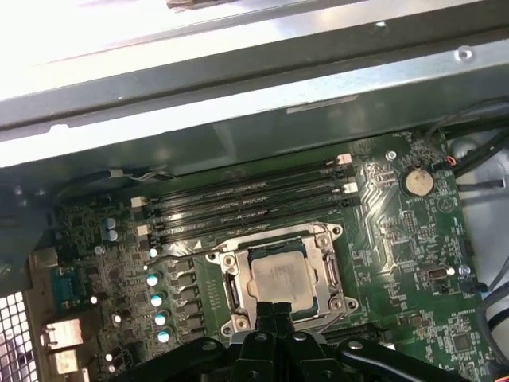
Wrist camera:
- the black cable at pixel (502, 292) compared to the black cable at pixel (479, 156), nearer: The black cable at pixel (502, 292).
